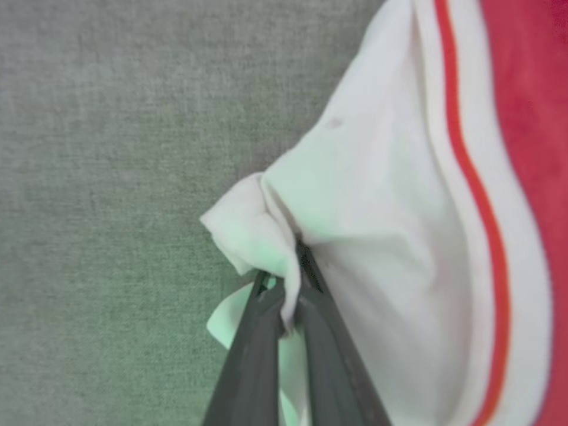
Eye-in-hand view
[request] what depth is point x=28, y=81 at
No need to be exact.
[reply] about 10 cm
[request] Find the distance between point x=48, y=137 and the camera. No need to be exact.
[reply] about 10 cm
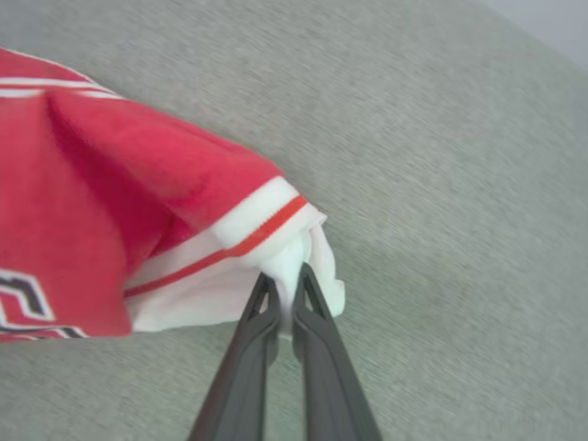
[request] what depth is point x=292, y=147 at
No need to be exact.
[reply] about 17 cm
[request] Find the distance between point x=493, y=310 and the camera. No need to be exact.
[reply] about 17 cm
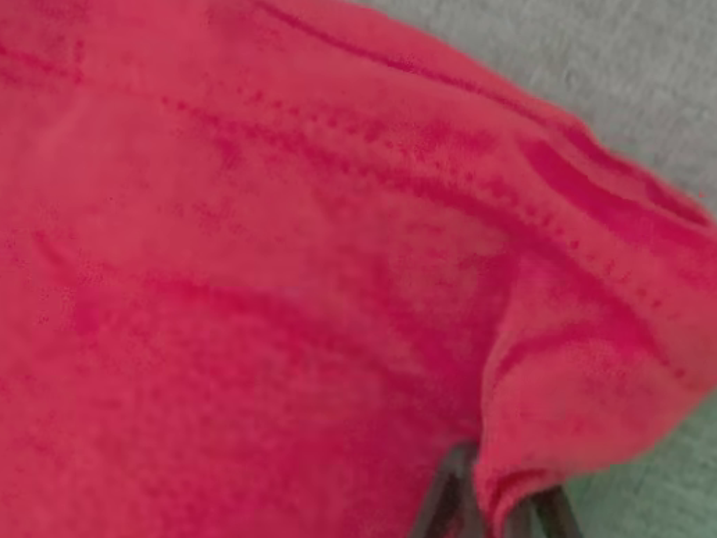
[request] what depth is point x=582, y=78 at
No need to be exact.
[reply] about 12 cm
[request] Find the distance between point x=716, y=50 and the camera. No need to be exact.
[reply] about 11 cm
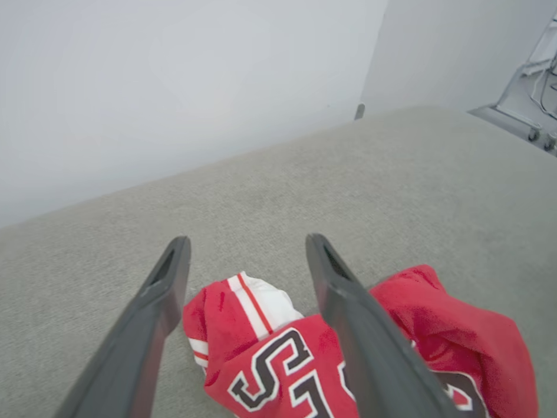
[request] what depth is point x=220, y=108 at
No need to be exact.
[reply] about 52 cm
[request] Find the distance between point x=424, y=254 and the camera. No need to be exact.
[reply] about 32 cm
